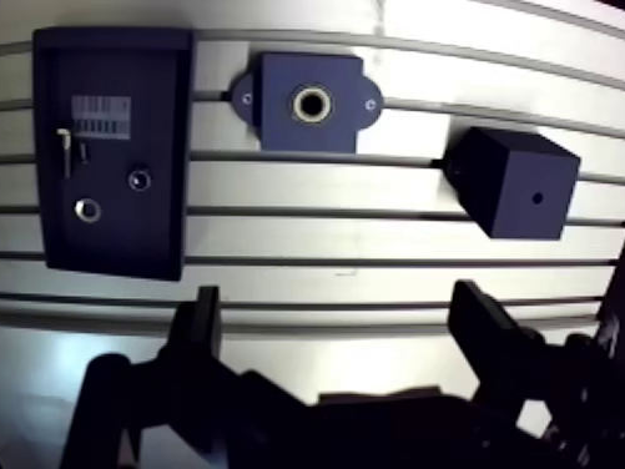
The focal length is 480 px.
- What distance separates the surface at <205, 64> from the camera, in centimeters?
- It's roughly 34.8 centimeters from the lens.
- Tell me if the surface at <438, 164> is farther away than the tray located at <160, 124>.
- yep
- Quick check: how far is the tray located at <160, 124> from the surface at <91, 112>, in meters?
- Roughly 0.058 meters.
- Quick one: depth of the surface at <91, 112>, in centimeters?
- 34.6 centimeters or so.
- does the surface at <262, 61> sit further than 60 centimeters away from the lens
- nope
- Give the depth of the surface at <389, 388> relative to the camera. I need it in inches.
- I'd estimate 20.2 inches.
